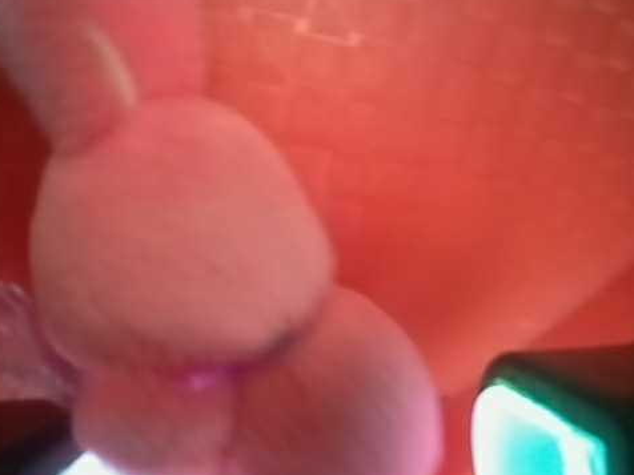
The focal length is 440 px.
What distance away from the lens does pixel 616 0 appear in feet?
0.265

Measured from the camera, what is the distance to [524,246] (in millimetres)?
97

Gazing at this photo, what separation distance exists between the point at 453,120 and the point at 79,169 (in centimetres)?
6.3

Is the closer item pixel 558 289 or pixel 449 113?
pixel 449 113

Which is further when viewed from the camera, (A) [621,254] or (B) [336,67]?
(A) [621,254]

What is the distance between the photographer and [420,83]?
0.254 ft

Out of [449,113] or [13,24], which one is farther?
[449,113]

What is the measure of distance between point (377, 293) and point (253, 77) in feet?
0.158

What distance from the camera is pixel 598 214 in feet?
0.327

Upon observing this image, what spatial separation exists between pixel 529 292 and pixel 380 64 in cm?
6.5

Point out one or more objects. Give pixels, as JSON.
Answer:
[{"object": "toy", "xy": [185, 286]}]

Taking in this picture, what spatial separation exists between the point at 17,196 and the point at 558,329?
120mm

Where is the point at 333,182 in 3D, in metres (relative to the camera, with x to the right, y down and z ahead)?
(0.003, -0.010, 0.080)

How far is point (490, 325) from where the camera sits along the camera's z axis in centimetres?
10.4

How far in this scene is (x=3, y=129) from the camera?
62 millimetres

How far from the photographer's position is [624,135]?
93mm

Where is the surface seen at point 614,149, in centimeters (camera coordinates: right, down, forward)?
(6.6, -2.0, 9.4)

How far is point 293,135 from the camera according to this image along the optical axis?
0.246 ft
